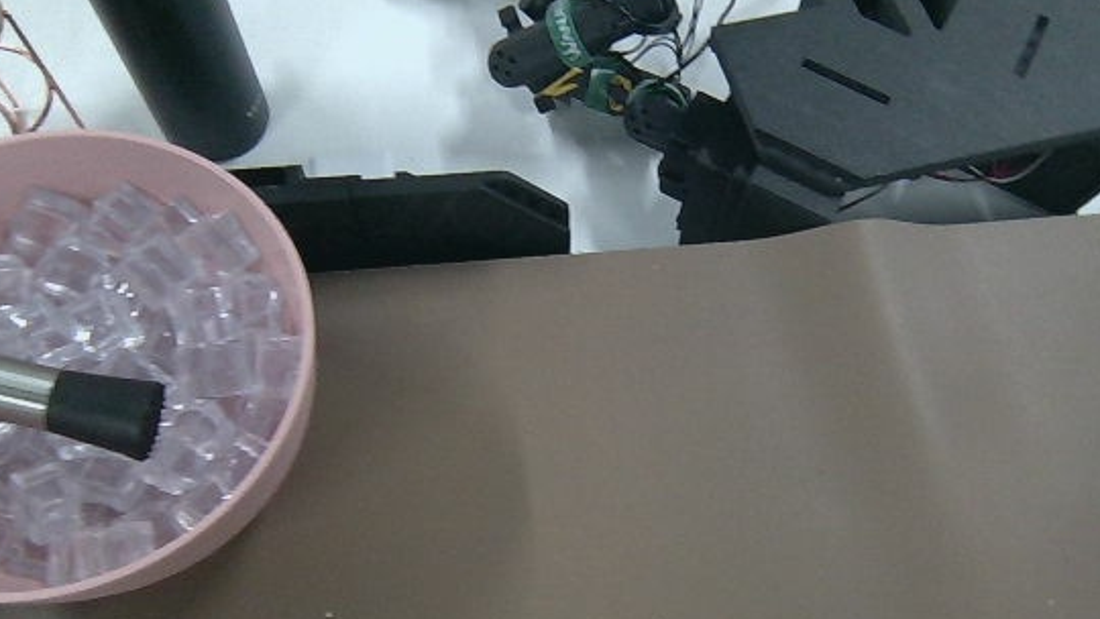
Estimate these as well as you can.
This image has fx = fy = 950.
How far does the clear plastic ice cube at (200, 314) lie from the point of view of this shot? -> 15.9 inches
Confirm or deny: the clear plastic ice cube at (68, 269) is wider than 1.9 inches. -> no
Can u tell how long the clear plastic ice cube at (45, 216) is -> 1.3 inches
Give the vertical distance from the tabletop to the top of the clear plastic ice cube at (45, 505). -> 2.0 inches
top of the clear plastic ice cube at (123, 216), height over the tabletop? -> 2.8 inches
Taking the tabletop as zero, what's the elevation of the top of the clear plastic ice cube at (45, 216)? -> 2.8 inches
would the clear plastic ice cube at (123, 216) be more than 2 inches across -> no
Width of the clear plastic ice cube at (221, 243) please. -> 0.9 inches
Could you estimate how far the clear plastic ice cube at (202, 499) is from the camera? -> 15.2 inches
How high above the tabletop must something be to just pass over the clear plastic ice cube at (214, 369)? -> 2.2 inches
